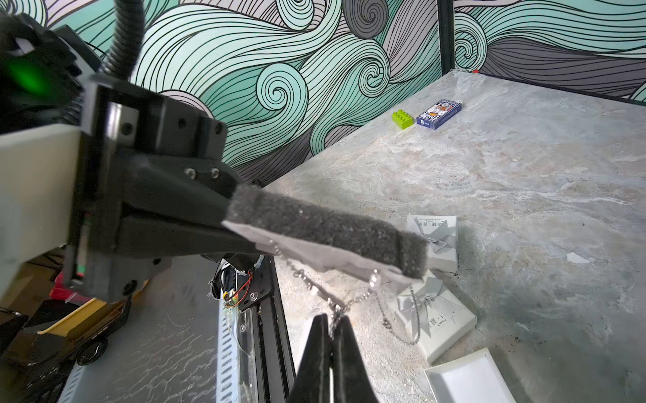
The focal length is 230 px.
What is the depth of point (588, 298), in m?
0.27
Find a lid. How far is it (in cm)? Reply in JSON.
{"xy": [433, 314], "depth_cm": 30.5}
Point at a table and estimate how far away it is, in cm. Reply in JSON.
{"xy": [524, 181], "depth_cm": 39.2}
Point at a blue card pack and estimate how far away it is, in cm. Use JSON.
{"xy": [438, 113], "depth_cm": 58.7}
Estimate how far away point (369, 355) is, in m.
0.31
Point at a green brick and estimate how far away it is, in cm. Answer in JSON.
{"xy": [402, 118], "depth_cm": 62.5}
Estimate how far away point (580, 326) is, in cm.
25.3
